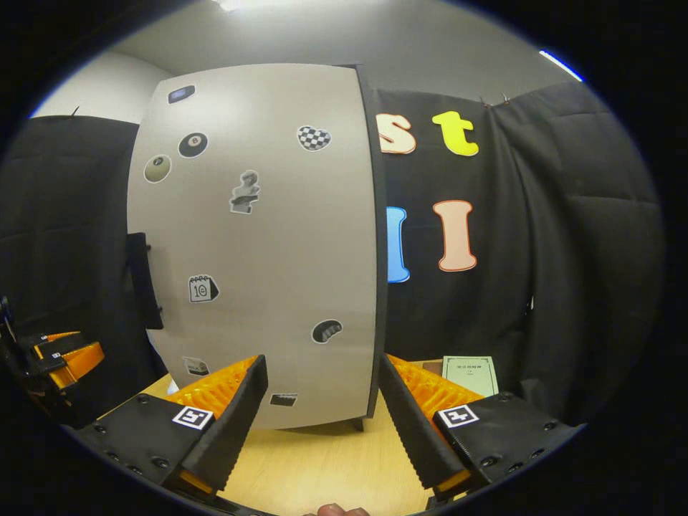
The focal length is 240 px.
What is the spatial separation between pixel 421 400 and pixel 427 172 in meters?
0.908

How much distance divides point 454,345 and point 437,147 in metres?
0.931

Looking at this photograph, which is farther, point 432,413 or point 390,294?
point 390,294

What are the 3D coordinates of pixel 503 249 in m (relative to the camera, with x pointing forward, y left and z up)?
(0.771, -0.650, 0.045)

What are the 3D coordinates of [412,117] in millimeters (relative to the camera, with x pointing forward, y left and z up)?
(809, -321, 705)

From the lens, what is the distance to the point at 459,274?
81.5cm

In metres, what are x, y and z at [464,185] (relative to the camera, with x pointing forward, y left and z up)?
(0.810, -0.498, 0.336)

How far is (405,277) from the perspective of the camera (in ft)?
2.688

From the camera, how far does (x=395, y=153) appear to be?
804 millimetres

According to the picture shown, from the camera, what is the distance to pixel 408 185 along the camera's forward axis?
2.656 ft

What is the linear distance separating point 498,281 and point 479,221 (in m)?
0.283

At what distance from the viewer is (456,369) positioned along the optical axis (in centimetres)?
55.0

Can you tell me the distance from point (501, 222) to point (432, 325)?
0.555 m

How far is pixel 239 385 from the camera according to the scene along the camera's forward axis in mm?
96

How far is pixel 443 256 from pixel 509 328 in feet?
1.526

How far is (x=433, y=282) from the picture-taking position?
32.35 inches

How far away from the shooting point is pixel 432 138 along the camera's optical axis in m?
0.811

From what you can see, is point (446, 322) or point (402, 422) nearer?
point (402, 422)

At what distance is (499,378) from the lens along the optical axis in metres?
0.711

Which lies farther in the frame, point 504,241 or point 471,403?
point 504,241

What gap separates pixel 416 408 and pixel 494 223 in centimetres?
95.7
